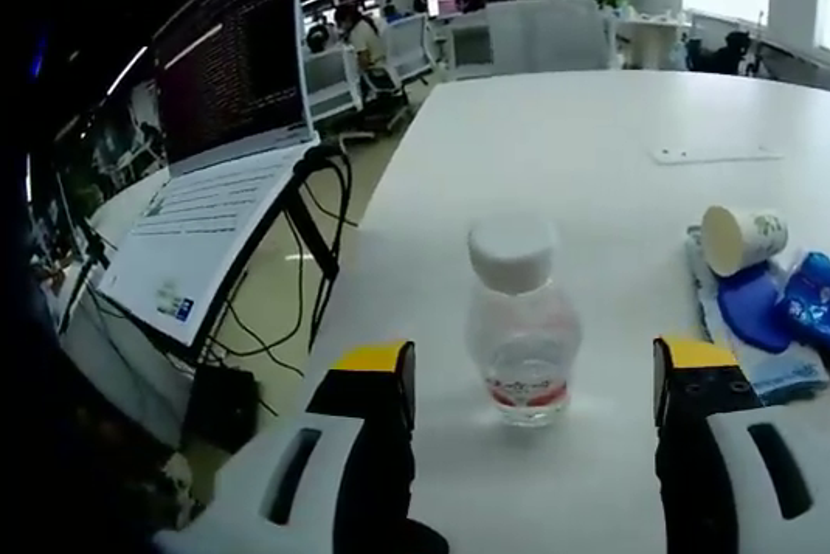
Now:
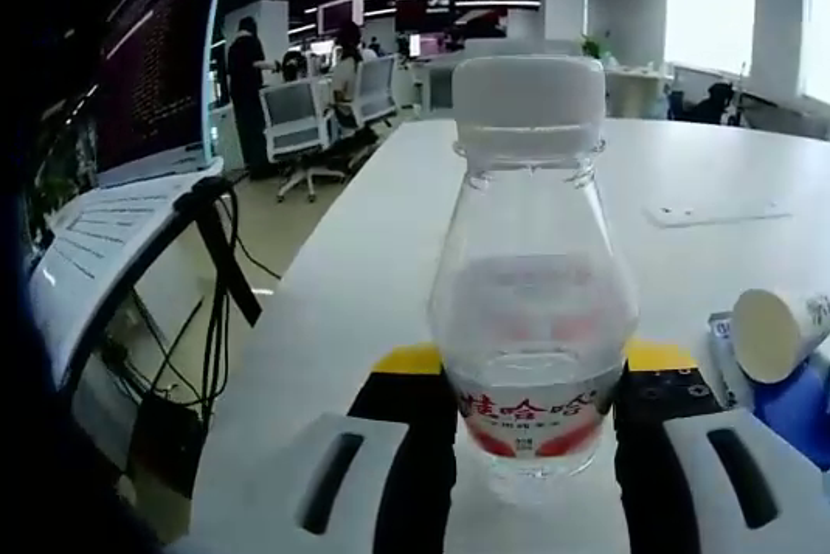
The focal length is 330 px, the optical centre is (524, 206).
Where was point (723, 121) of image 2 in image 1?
[741, 69]
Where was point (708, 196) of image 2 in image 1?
[704, 140]
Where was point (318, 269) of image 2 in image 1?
[390, 208]
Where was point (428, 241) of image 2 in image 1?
[476, 180]
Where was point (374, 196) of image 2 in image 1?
[424, 149]
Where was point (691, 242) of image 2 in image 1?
[682, 177]
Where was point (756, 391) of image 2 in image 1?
[720, 285]
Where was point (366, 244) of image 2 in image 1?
[426, 186]
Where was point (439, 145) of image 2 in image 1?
[473, 102]
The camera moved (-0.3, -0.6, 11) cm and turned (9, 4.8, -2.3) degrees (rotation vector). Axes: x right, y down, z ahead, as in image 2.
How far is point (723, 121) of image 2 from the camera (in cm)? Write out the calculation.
Match in image 1: (741, 69)
Lens distortion: too large to triangulate
Estimated depth ≈ 227.3 cm
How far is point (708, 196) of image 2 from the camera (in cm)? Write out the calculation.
Match in image 1: (704, 140)
Lens distortion: too large to triangulate
Estimated depth ≈ 47.2 cm
